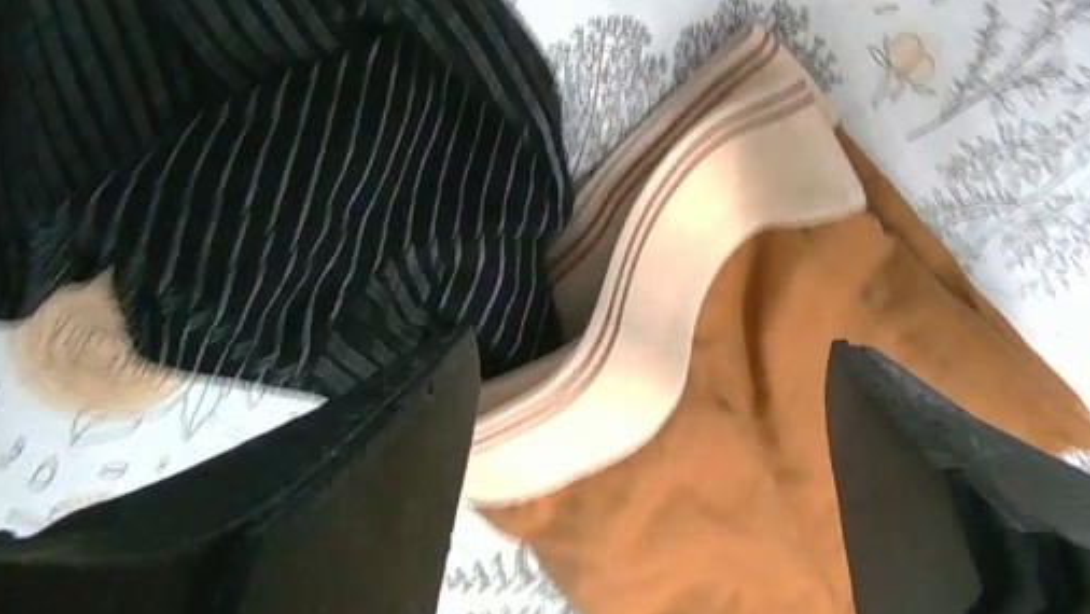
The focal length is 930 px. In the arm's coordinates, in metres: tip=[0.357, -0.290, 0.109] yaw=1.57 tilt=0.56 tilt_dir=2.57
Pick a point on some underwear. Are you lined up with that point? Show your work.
Underwear: pixel (744, 250)
Where the gripper would land: (554, 213)
Gap right in the image ≈ 0.055 m
Gap up in the image ≈ -0.023 m
Image right, in the arm's axes = (cos(yaw), sin(yaw)) = (cos(1.57), sin(1.57)) = (0.001, 1.000)
Image up, in the arm's axes = (-sin(yaw), cos(yaw)) = (-1.000, 0.001)
Move = gap right × image right + gap up × image up = 0.055 × (0.001, 1.000) + (-0.023) × (-1.000, 0.001) = (0.023, 0.055) m
Goal = tip + move = (0.357, -0.290) + (0.023, 0.055) = (0.380, -0.235) m
Length of the move = √(0.023² + 0.055²) = 0.060 m
Lined up (within 0.02 m)? 0.060 ≥ 0.02, so no
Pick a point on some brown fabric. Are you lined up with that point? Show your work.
Brown fabric: pixel (688, 541)
Where the gripper would land: (554, 213)
Gap right in the image ≈ 0.032 m
Gap up in the image ≈ -0.098 m
Image right, in the arm's axes = (cos(yaw), sin(yaw)) = (cos(1.57), sin(1.57)) = (0.001, 1.000)
Image up, in the arm's axes = (-sin(yaw), cos(yaw)) = (-1.000, 0.001)
Move = gap right × image right + gap up × image up = 0.032 × (0.001, 1.000) + (-0.098) × (-1.000, 0.001) = (0.098, 0.032) m
Goal = tip + move = (0.357, -0.290) + (0.098, 0.032) = (0.455, -0.258) m
Length of the move = √(0.098² + 0.032²) = 0.103 m
Lined up (within 0.02 m)? 0.103 ≥ 0.02, so no
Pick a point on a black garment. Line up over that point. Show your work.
Black garment: pixel (147, 54)
Where the gripper would land: (554, 213)
Gap right in the image ≈ -0.077 m
Gap up in the image ≈ 0.039 m
Image right, in the arm's axes = (cos(yaw), sin(yaw)) = (cos(1.57), sin(1.57)) = (0.001, 1.000)
Image up, in the arm's axes = (-sin(yaw), cos(yaw)) = (-1.000, 0.001)
Move = gap right × image right + gap up × image up = -0.077 × (0.001, 1.000) + 0.039 × (-1.000, 0.001) = (-0.039, -0.077) m
Goal = tip + move = (0.357, -0.290) + (-0.039, -0.077) = (0.318, -0.367) m
Length of the move = √((-0.039)² + (-0.077)²) = 0.086 m
Lined up already (within 0.02 m)? 0.086 ≥ 0.02, so no
